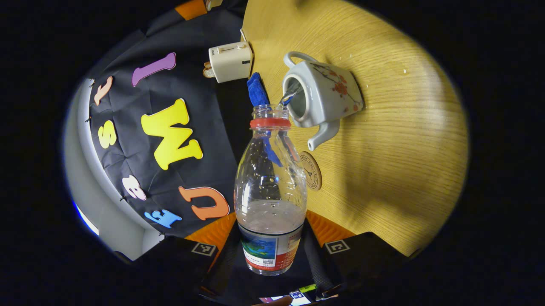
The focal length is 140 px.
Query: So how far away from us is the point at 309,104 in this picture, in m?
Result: Around 0.085 m.
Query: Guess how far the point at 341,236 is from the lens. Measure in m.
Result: 0.073 m, roughly.
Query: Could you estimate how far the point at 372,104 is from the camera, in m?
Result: Somewhere near 0.092 m.
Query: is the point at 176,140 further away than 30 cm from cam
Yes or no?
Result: Yes.
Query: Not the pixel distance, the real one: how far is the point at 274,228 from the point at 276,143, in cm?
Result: It's about 7.3 cm.
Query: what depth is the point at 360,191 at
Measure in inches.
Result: Somewhere near 5.7 in.
